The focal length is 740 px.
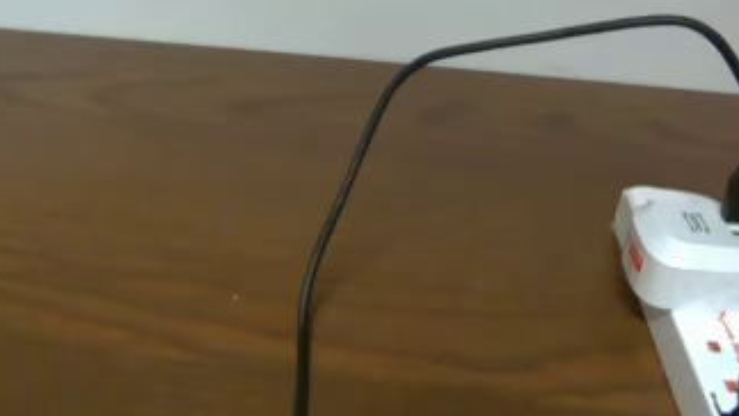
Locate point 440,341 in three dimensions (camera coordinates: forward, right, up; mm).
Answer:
(345, 32, -61)

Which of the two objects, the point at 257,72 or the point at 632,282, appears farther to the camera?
the point at 257,72

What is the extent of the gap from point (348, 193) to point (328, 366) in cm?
13.6

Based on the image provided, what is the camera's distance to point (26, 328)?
1.095ft

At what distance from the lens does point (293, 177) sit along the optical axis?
0.45 metres

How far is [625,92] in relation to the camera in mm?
578

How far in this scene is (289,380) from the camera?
0.32m

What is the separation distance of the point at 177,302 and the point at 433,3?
34.1 cm

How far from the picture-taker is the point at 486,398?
0.32 meters

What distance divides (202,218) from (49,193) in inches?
3.71

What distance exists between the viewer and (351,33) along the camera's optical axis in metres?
0.60

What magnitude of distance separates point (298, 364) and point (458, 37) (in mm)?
358

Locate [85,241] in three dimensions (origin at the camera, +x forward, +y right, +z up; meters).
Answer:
(0.388, -0.150, -0.017)

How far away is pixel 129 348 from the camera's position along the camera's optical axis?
32.7cm

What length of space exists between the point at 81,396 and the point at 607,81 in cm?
45.9

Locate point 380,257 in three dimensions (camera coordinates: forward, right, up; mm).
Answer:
(391, 6, -25)

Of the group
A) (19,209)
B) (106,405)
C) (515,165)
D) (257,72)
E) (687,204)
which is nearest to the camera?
(106,405)

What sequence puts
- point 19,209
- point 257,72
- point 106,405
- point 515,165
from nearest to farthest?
point 106,405
point 19,209
point 515,165
point 257,72

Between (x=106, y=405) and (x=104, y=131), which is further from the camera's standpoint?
(x=104, y=131)

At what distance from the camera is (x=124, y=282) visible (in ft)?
1.19

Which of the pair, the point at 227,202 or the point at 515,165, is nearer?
the point at 227,202

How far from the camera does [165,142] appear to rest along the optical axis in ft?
1.56

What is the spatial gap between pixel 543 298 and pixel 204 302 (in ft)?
0.54
